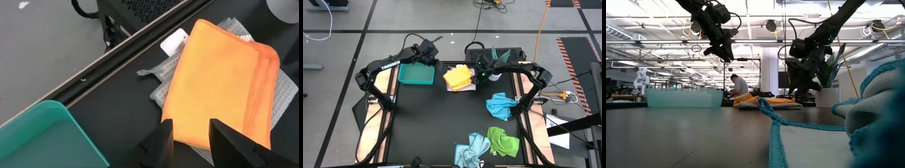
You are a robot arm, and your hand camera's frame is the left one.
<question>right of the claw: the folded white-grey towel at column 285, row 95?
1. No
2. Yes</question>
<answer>2</answer>
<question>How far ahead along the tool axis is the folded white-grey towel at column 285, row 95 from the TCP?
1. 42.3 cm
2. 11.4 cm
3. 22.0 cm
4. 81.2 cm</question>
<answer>3</answer>
